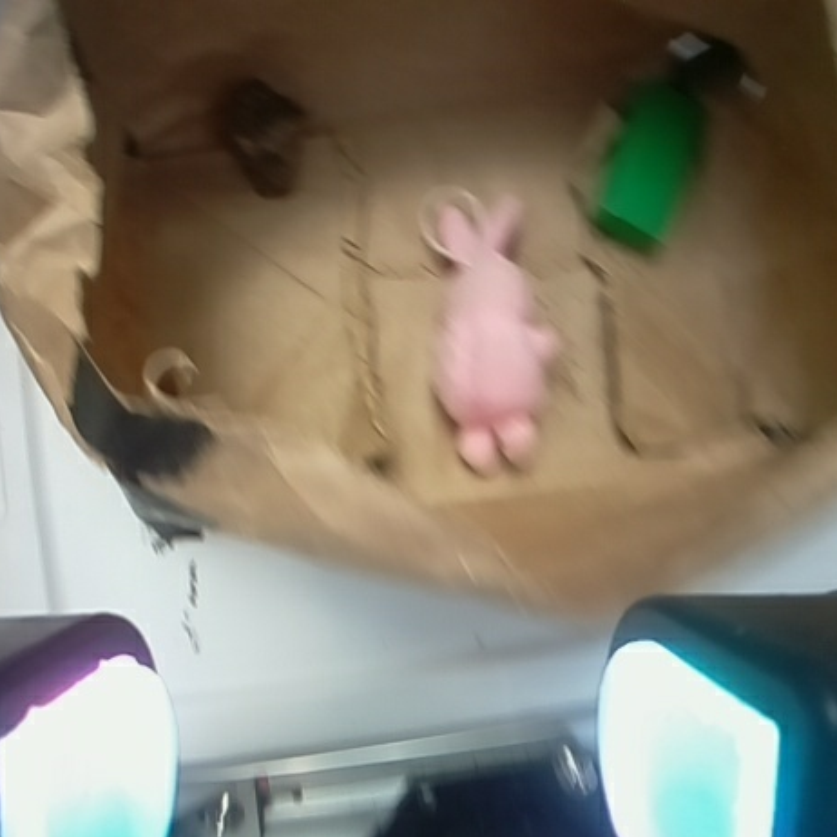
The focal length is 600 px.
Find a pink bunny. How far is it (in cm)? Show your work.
Location: (495, 352)
Opposite edges: (490, 215), (499, 448)
Size in the image = sqrt((499 - 490)^2 + (448 - 215)^2) = 233 px
Real size: about 9.7 cm
Distance = focal length * real size / size in the image = 600 * 9.7 / 233 = 25.0 cm
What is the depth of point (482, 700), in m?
0.227
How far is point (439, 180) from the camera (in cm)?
24.9
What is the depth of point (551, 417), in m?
0.239
